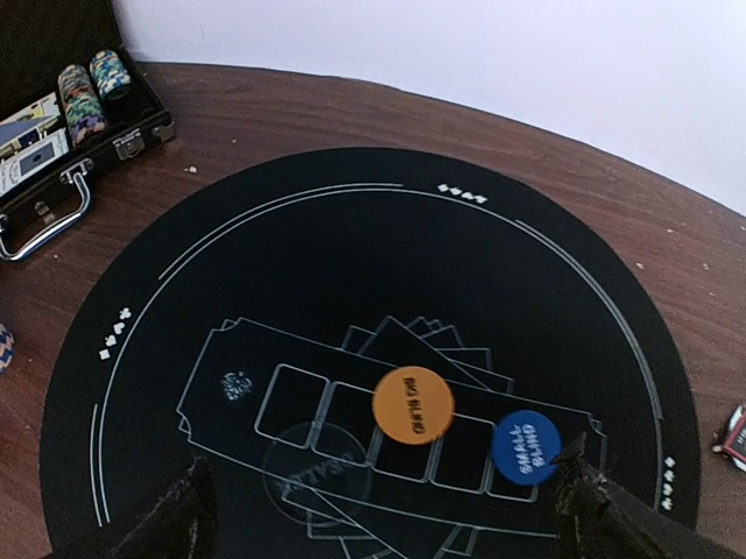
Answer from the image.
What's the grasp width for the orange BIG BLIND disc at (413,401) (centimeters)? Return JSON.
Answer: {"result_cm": 4.9}
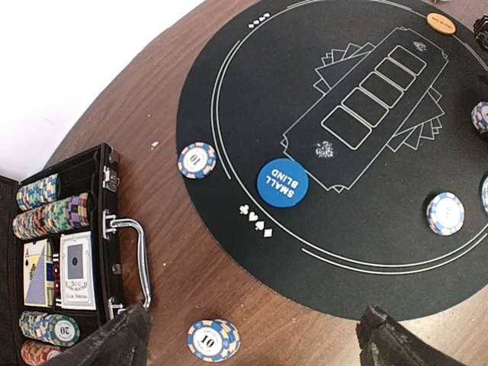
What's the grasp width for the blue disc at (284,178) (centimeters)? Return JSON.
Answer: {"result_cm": 4.9}
